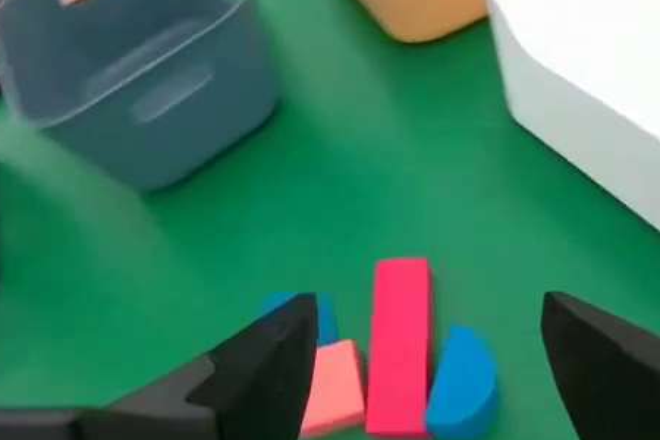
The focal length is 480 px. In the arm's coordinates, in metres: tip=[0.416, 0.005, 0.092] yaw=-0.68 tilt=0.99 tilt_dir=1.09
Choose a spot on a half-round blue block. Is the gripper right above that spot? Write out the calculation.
Half-round blue block: at (462, 401)
Spot straight below the gripper: (468, 389)
Gap right in the image ≈ -0.002 m
Gap up in the image ≈ -0.004 m
Image right, in the arm's axes = (cos(yaw), sin(yaw)) = (cos(-0.68), sin(-0.68)) = (0.778, -0.629)
Image up, in the arm's axes = (-sin(yaw), cos(yaw)) = (0.629, 0.778)
Move = gap right × image right + gap up × image up = -0.002 × (0.778, -0.629) + (-0.004) × (0.629, 0.778) = (-0.004, -0.002) m
Goal = tip + move = (0.416, 0.005) + (-0.004, -0.002) = (0.412, 0.003) m
Distance to move = √((-0.004)² + (-0.002)²) = 0.004 m
Lined up (within 0.02 m)? 0.004 < 0.02, so yes
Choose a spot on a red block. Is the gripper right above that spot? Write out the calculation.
Red block: at (401, 329)
Spot straight below the gripper: (468, 389)
Gap right in the image ≈ -0.027 m
Gap up in the image ≈ 0.030 m
Image right, in the arm's axes = (cos(yaw), sin(yaw)) = (cos(-0.68), sin(-0.68)) = (0.778, -0.629)
Image up, in the arm's axes = (-sin(yaw), cos(yaw)) = (0.629, 0.778)
Move = gap right × image right + gap up × image up = -0.027 × (0.778, -0.629) + 0.030 × (0.629, 0.778) = (-0.002, 0.040) m
Goal = tip + move = (0.416, 0.005) + (-0.002, 0.040) = (0.414, 0.045) m
Distance to move = √((-0.002)² + 0.040²) = 0.040 m
Lined up (within 0.02 m)? 0.040 ≥ 0.02, so no
